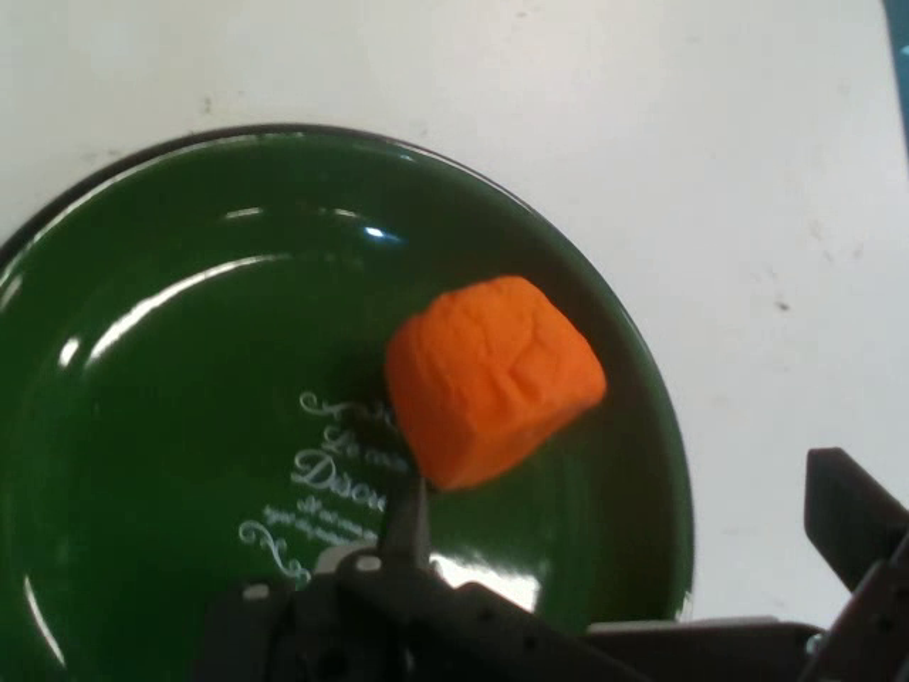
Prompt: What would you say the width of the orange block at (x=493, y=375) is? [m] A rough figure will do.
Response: 0.06 m

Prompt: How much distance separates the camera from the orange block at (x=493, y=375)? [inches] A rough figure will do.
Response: 10 in

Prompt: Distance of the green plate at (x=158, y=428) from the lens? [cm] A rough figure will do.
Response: 26 cm

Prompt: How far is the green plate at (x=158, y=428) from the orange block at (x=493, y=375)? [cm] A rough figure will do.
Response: 10 cm

